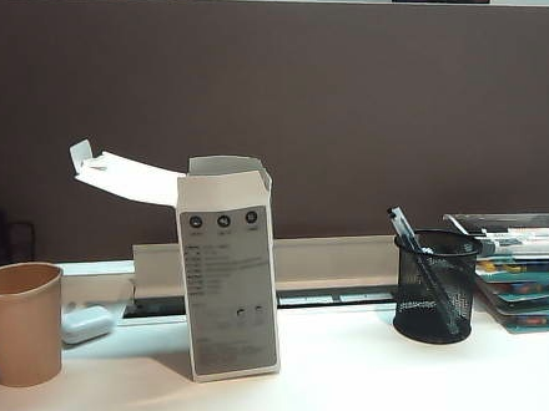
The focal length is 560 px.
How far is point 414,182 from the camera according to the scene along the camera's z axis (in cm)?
75.7

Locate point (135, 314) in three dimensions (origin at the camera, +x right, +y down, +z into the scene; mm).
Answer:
(-158, 125, 659)

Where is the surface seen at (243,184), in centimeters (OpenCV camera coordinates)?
(-2.5, -1.7, 47.1)

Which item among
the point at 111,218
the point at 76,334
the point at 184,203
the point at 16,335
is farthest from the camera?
the point at 111,218

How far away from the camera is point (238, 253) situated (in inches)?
19.14

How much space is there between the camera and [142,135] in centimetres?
72.0

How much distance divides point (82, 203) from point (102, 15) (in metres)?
0.229

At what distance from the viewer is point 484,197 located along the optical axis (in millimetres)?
771

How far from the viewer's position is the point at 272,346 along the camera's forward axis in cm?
51.7

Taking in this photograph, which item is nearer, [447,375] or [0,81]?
[447,375]

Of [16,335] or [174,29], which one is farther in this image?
[174,29]

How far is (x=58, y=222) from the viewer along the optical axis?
0.746m

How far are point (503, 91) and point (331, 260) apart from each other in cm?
31.7

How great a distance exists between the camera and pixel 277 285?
2.403ft

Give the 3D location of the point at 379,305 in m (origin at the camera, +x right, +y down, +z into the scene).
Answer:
(0.125, 0.119, 0.658)

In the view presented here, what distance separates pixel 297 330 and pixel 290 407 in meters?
0.139

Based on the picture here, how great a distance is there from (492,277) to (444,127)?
0.216 m

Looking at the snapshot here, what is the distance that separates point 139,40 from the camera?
27.14 inches

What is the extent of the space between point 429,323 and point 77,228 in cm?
45.7

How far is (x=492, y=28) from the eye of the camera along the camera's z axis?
706 millimetres

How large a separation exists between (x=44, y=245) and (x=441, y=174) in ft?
1.734

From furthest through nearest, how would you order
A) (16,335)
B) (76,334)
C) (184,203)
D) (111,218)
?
(111,218) → (76,334) → (16,335) → (184,203)

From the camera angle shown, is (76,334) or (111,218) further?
(111,218)
